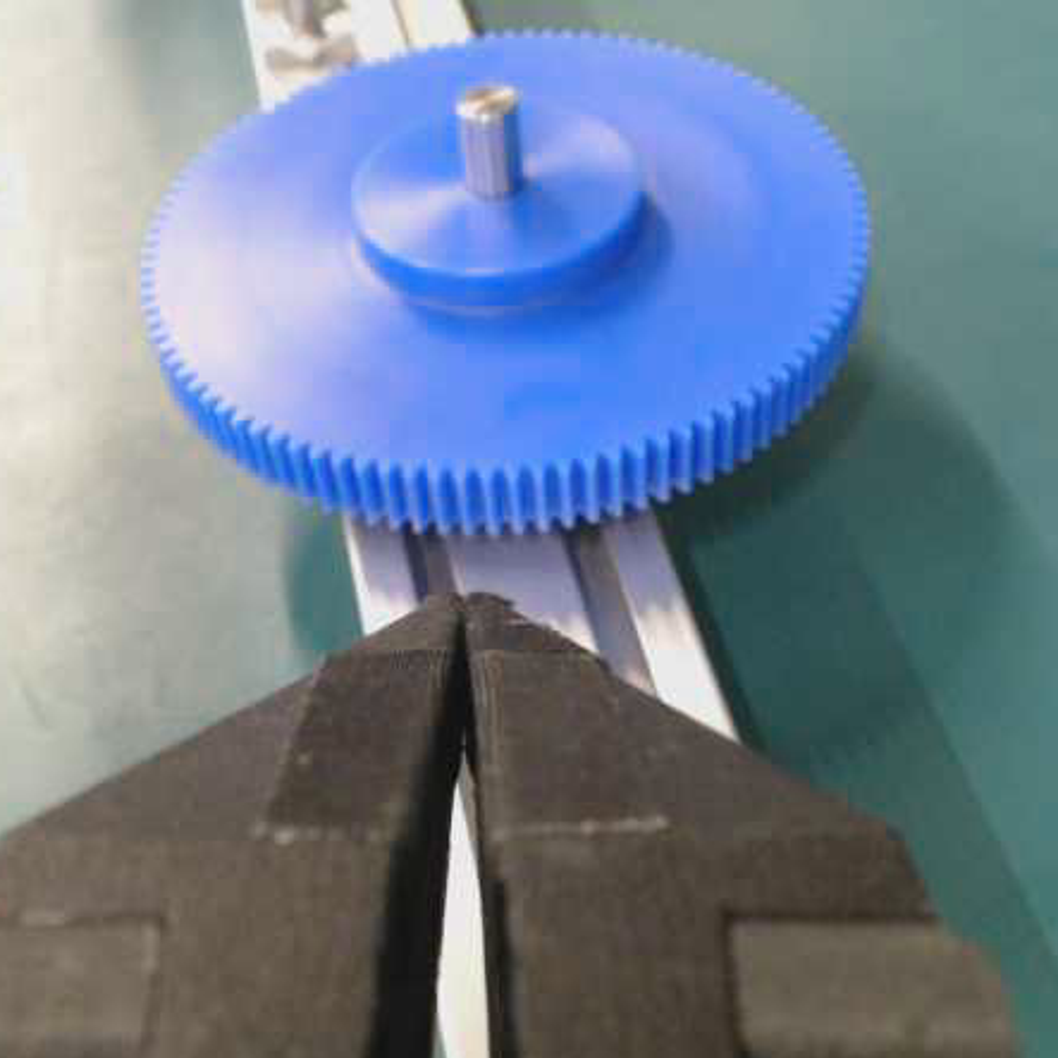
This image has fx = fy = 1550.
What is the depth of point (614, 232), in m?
0.308
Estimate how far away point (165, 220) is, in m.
0.337
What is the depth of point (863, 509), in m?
0.337
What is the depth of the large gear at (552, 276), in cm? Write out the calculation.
Physical span: about 14.7 cm
Edge pixels: (156, 348), (866, 219)
Apparent span = sqrt((866 - 156)^2 + (348 - 219)^2) = 722 px
Depth = focal length * physical span / apparent span = 1550 * 14.7 / 722 = 31.6 cm
